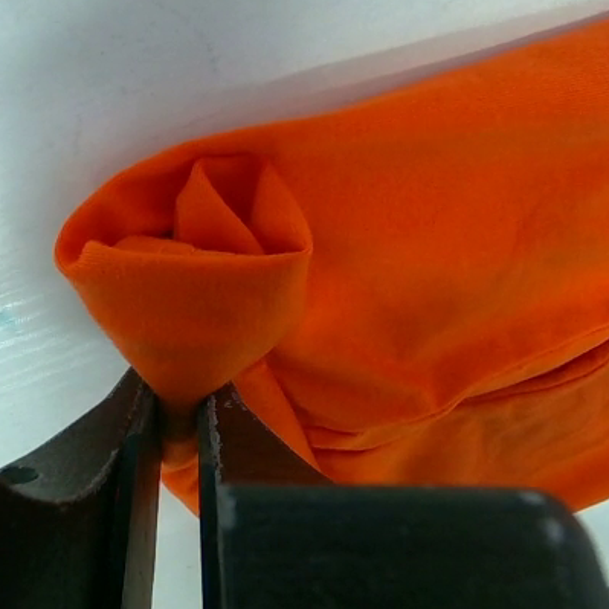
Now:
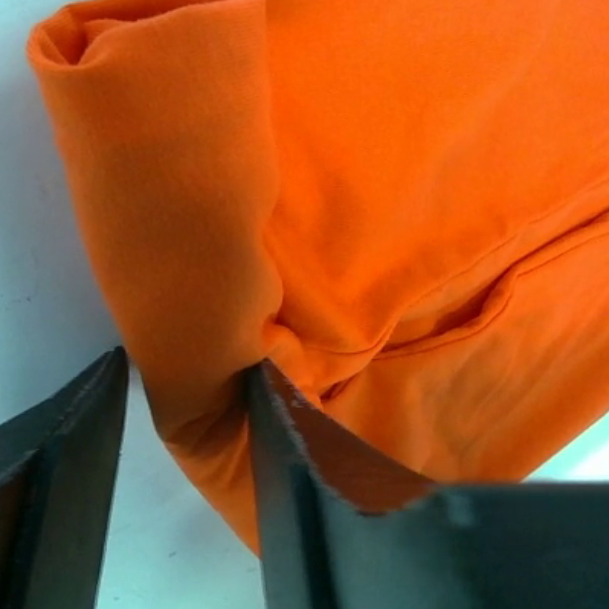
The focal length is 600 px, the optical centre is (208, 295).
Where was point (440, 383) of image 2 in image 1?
[497, 444]
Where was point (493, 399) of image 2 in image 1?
[549, 457]
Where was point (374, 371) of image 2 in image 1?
[436, 434]
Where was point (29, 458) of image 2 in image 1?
on the gripper
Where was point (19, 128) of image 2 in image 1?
hidden
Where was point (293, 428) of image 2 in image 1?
on the gripper
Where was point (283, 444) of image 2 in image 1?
on the gripper
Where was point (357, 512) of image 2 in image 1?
on the gripper
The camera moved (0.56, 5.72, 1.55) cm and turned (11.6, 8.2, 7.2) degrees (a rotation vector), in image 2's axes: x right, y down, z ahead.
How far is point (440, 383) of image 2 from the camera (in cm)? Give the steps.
Same point in image 1: (497, 444)
Lens distortion: small
Corrected for the turn = (497, 444) rotated by (-11.6, -8.2, -7.2) degrees = (436, 534)
Disparity in y = 534 − 383 = 151 px
Pixels from centre = 534 − 295 = 239 px
Depth = (focal length × move down − pixels from centre × move ahead) / disparity = (600 × 5.72 − 239 × 1.55) / 151 = (3432 − 370.45) / 151 = 3061.55 / 151 = 20.3 cm
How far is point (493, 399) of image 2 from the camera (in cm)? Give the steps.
Same point in image 1: (549, 457)
Lens distortion: small
Corrected for the turn = (549, 457) rotated by (-11.6, -8.2, -7.2) degrees = (487, 539)
Disparity in y = 539 − 399 = 140 px
Pixels from centre = 539 − 295 = 244 px
Depth = (focal length × move down − pixels from centre × move ahead) / disparity = (600 × 5.72 − 244 × 1.55) / 140 = (3432 − 378.2) / 140 = 3053.8 / 140 = 21.8 cm
